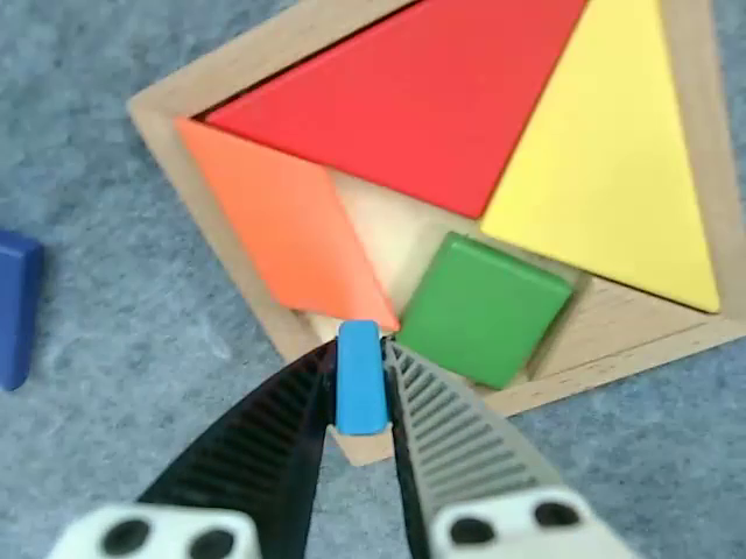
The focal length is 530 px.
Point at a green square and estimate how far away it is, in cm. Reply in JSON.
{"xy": [484, 308], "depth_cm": 13.5}
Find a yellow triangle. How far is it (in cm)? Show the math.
Position in the image: (606, 175)
Edge pixels: (596, 274), (670, 63)
Size in the image = √((670 - 596)² + (274 - 63)²) = 224 px
Actual size ≈ 4.9 cm
Depth = focal length × actual size / size in the image = 530 × 4.9 / 224 = 11.6 cm
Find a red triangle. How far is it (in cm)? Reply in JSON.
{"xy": [431, 94], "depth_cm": 11.3}
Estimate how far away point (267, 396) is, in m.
0.104
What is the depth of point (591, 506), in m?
0.177
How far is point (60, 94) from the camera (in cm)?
12.5
